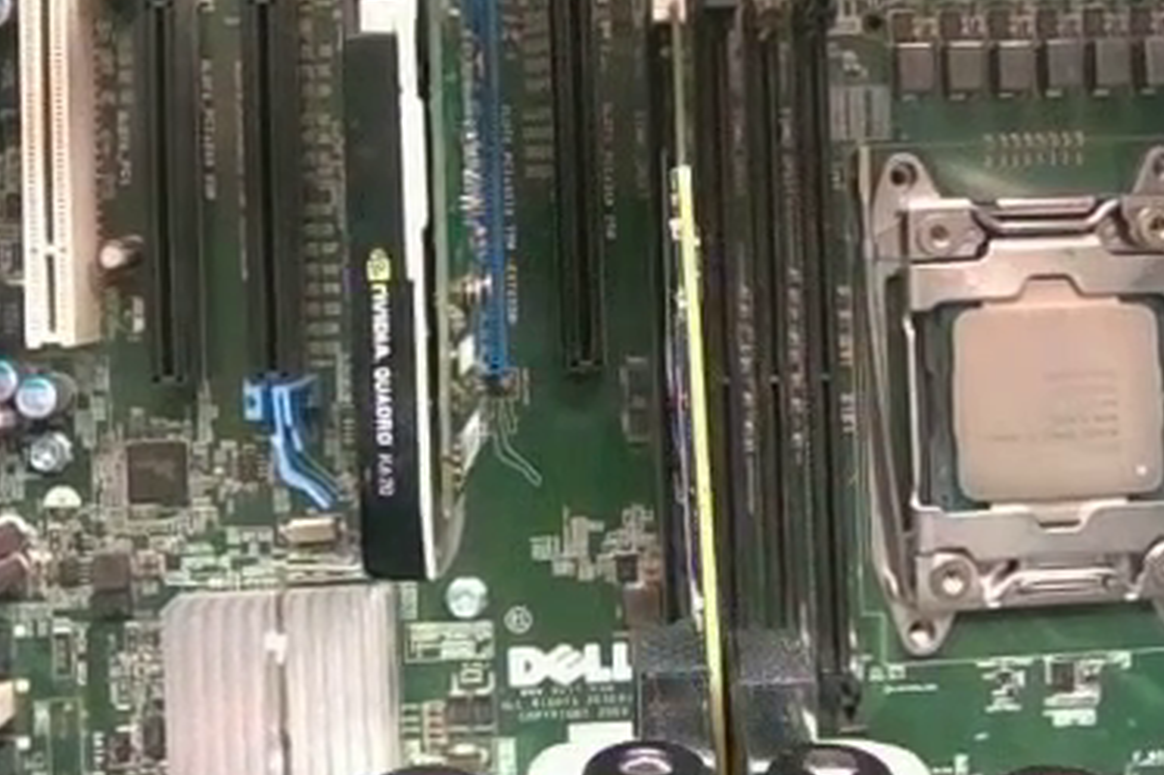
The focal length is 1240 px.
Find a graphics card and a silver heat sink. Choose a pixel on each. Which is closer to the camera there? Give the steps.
Graphics card: at (390, 256), depth ≈ 18.3 cm
Silver heat sink: at (284, 689), depth ≈ 23.8 cm
Depths: 18.3 < 23.8
Closer to the camera: graphics card
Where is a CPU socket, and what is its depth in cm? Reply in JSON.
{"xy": [1059, 393], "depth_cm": 25.0}
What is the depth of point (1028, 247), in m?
0.25
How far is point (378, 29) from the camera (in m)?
0.19
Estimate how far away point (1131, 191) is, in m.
0.26
